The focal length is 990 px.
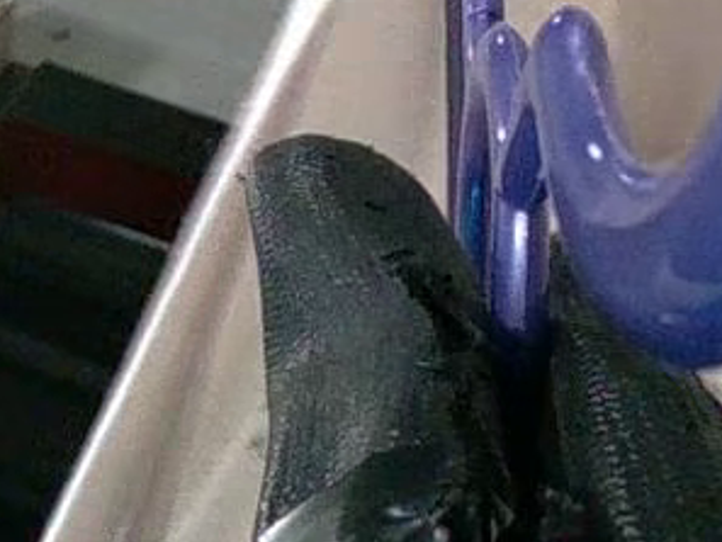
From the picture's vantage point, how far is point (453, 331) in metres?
0.07

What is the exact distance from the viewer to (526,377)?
0.07 m

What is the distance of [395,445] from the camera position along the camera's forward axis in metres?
0.06

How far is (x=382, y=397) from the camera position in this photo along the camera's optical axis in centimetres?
6.3

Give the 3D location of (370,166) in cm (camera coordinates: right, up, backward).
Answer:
(0.1, 0.9, -8.4)

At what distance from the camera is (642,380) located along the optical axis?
66 millimetres

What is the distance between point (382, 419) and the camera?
62mm

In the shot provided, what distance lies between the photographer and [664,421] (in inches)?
2.54

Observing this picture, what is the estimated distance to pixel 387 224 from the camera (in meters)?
0.08

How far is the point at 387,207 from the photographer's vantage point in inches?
3.10

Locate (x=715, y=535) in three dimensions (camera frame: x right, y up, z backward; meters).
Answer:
(0.022, -0.016, -0.060)
